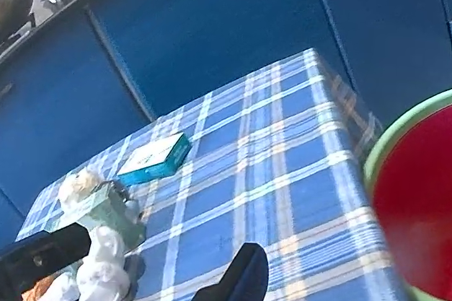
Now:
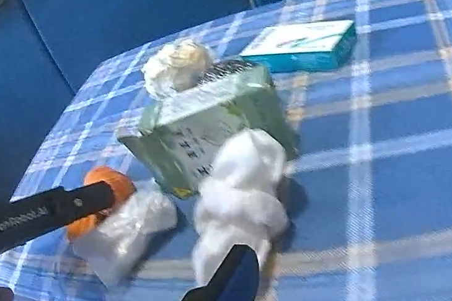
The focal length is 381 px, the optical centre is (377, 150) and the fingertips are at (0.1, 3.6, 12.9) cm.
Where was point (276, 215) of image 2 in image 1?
[119, 277]
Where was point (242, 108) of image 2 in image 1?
[99, 214]
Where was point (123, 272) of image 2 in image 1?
out of view
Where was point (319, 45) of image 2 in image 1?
[159, 158]
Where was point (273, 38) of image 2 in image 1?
[136, 157]
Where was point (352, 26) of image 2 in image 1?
[183, 137]
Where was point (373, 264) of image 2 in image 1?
[171, 299]
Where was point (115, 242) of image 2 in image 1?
out of view
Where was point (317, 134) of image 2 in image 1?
[156, 222]
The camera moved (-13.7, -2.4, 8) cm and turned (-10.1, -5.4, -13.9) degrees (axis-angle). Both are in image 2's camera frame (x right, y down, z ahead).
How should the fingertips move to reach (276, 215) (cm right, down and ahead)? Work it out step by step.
In image 1: (119, 277)
Lens distortion: too large to triangulate
Depth by eye ≈ 17.3 cm
Right of the camera ≈ -4.7 cm
Down from the camera ≈ 3.1 cm
From the fingertips = (right, down, depth) - fingertips = (-4.7, 3.1, 17.3) - (0.1, 3.6, 12.9) = (-4.8, -0.5, 4.4) cm
Is that point where the fingertips would close? no
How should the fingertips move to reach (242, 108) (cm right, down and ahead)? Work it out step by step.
In image 1: (99, 214)
Lens distortion: too large to triangulate
Depth by eye ≈ 19.4 cm
Right of the camera ≈ -7.2 cm
Down from the camera ≈ -2.3 cm
From the fingertips = (right, down, depth) - fingertips = (-7.2, -2.3, 19.4) - (0.1, 3.6, 12.9) = (-7.3, -5.9, 6.5) cm
Is that point where the fingertips would close? no
